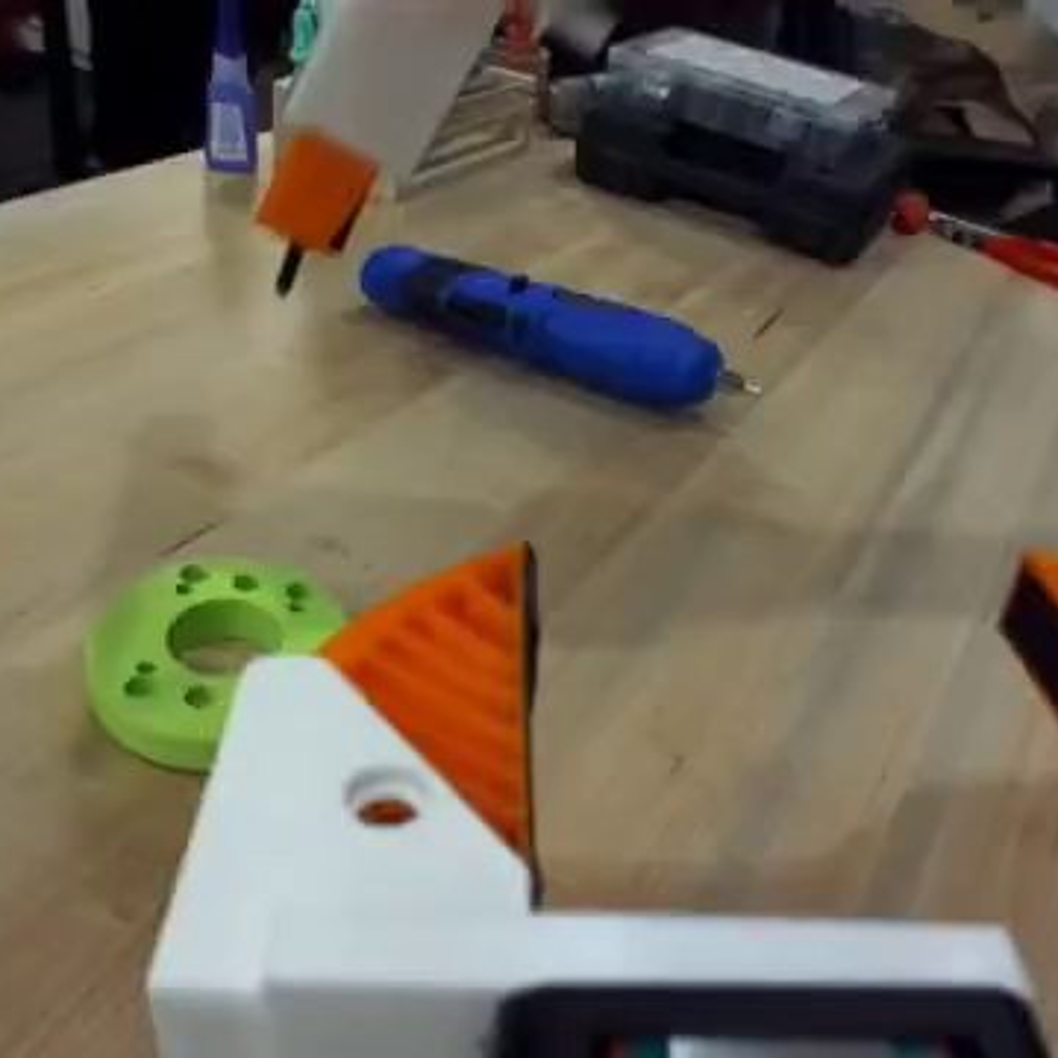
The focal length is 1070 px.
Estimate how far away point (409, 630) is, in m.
0.174
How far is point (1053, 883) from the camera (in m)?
0.358
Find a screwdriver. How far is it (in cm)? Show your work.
Position in the image: (624, 351)
Edges: (364, 274), (758, 392)
Span in pixels = √((758 − 364)² + (392 − 274)²) = 411 px
Physical span ≈ 23.2 cm
Depth = focal length × physical span ÷ span in pixels = 1070 × 23.2 ÷ 411 = 60.4 cm
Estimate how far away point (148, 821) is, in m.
0.326
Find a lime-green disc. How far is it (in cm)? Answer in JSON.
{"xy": [218, 606], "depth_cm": 37.9}
